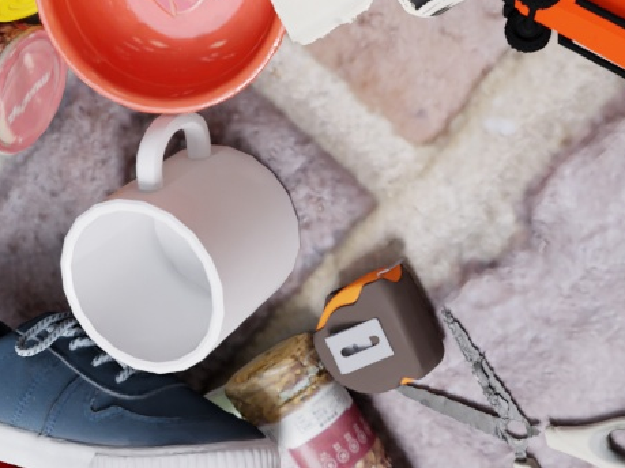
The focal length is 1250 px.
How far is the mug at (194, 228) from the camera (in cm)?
63.3
